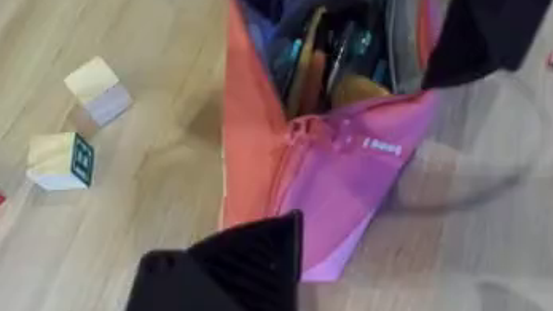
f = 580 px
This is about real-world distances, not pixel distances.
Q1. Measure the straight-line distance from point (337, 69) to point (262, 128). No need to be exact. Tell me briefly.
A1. About 10 cm.

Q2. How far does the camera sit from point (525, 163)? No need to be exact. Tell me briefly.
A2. About 37 cm from the camera.

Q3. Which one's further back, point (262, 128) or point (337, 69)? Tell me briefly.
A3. point (337, 69)

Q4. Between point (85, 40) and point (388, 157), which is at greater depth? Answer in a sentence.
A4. Point (85, 40) is the farther one.

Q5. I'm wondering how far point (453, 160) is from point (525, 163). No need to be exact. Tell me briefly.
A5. About 5 cm.

